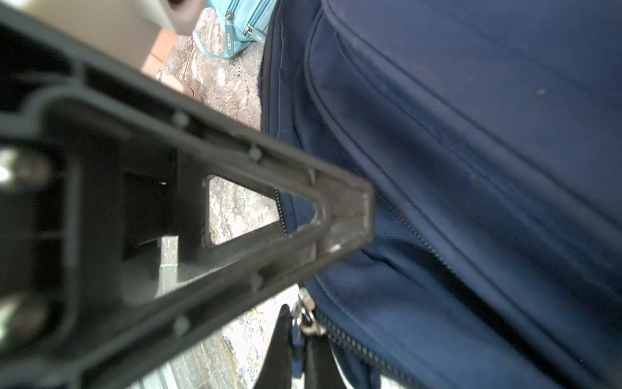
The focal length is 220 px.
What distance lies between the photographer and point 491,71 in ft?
0.200

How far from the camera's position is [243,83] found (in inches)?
10.34

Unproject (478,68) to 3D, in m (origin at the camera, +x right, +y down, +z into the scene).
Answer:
(0.053, -0.033, 0.063)

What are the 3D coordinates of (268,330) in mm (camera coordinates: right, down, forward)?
(-22, 102, 169)

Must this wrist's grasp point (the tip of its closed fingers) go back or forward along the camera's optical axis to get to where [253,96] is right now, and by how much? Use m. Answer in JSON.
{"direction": "forward", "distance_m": 0.154}

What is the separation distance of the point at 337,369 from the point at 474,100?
0.081 meters

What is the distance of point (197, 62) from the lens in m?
0.332

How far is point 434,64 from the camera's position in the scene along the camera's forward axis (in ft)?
0.230

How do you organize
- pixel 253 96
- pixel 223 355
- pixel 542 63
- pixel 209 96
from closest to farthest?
pixel 542 63 → pixel 223 355 → pixel 253 96 → pixel 209 96

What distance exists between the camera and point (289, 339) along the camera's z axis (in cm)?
7.2

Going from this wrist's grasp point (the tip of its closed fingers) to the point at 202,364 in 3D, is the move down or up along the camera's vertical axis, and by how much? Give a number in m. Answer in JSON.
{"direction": "down", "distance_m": 0.092}

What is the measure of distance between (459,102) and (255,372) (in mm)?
201

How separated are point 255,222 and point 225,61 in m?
0.220

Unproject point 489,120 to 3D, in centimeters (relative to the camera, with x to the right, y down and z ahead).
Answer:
(5.4, -1.8, 6.0)

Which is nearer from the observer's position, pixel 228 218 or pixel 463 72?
pixel 463 72

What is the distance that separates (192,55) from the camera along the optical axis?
0.346 m

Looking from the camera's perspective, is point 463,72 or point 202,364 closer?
point 463,72

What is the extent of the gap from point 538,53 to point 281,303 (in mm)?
177

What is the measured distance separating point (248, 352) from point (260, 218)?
0.101 m

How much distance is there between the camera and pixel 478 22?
67 millimetres

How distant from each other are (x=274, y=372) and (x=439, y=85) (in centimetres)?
9.3

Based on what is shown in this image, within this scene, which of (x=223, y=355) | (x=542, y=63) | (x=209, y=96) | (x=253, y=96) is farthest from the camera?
(x=209, y=96)

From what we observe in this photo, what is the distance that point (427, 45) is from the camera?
7.3cm

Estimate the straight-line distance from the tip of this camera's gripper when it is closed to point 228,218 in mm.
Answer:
143

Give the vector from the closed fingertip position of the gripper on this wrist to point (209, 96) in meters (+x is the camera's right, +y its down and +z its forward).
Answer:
(-0.116, -0.169, 0.198)

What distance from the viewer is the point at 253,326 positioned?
17.5cm

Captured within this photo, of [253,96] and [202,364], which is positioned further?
[253,96]
